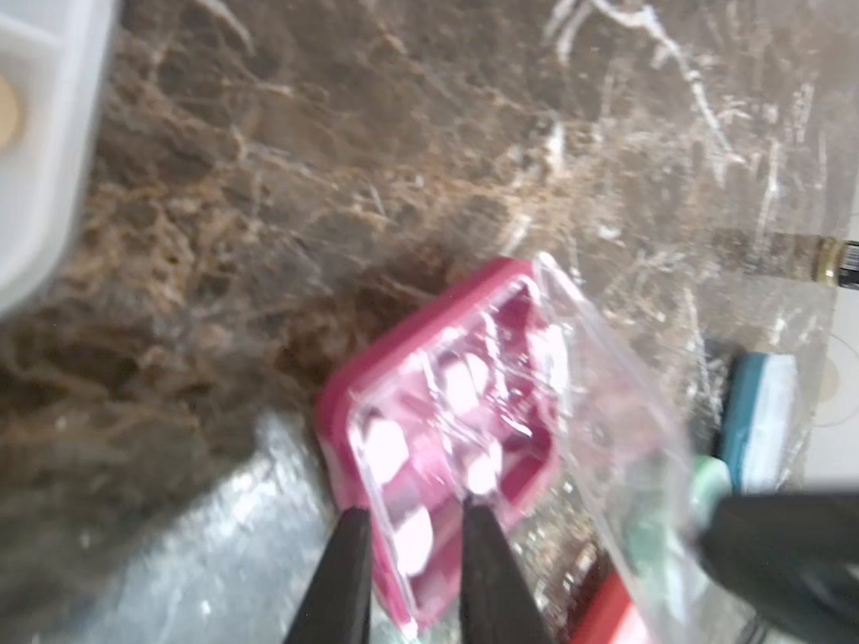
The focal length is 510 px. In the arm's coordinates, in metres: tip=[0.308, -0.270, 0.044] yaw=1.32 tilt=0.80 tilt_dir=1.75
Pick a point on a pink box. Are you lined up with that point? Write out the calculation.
Pink box: at (438, 413)
Spot straight below the gripper: (347, 485)
Gap right in the picture: about 0.027 m
Gap up in the picture: about 0.007 m
Picture right, in the arm's axes = (cos(yaw), sin(yaw)) = (cos(1.32), sin(1.32)) = (0.248, 0.969)
Picture up, in the arm's axes = (-sin(yaw), cos(yaw)) = (-0.969, 0.248)
Move = gap right * picture right + gap up * picture up = 0.027 * (0.248, 0.969) + 0.007 * (-0.969, 0.248) = (0.000, 0.028) m
Target = tip + move = (0.308, -0.270) + (0.000, 0.028) = (0.308, -0.242) m
Distance to move = sqrt(0.000^2 + 0.028^2) = 0.028 m
Lined up (within 0.02 m)? 0.028 >= 0.02, so no
